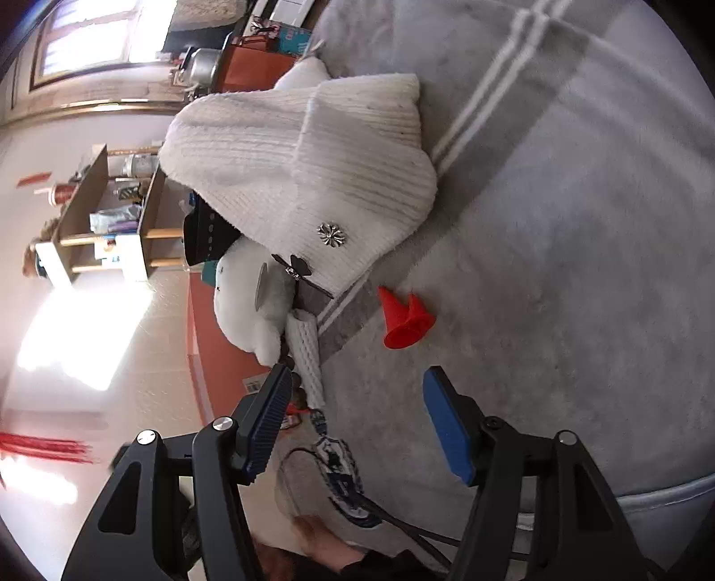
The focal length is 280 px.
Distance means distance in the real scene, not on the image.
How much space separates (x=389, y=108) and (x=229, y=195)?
134 mm

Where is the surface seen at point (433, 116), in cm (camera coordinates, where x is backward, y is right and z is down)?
(-14.1, 5.0, -11.3)

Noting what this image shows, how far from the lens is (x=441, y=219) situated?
152 mm

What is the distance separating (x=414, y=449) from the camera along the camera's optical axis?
0.610 ft

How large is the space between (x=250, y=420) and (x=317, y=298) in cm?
22.2

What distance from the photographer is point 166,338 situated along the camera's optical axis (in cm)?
61.5

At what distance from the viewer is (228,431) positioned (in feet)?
0.234

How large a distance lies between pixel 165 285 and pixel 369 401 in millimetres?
748

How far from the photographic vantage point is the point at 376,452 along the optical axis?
228 millimetres

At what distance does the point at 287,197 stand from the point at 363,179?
72mm

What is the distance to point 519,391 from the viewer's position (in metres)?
0.117

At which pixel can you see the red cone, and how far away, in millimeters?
(404,319), 164 millimeters

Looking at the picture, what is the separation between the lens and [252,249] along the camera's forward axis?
0.268 meters

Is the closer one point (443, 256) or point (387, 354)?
point (443, 256)

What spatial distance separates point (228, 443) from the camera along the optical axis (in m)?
0.069

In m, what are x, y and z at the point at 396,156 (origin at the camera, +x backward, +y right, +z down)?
(-0.134, 0.023, -0.075)

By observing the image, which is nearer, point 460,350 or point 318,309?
point 460,350

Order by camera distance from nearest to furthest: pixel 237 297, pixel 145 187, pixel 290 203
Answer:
pixel 290 203 < pixel 237 297 < pixel 145 187
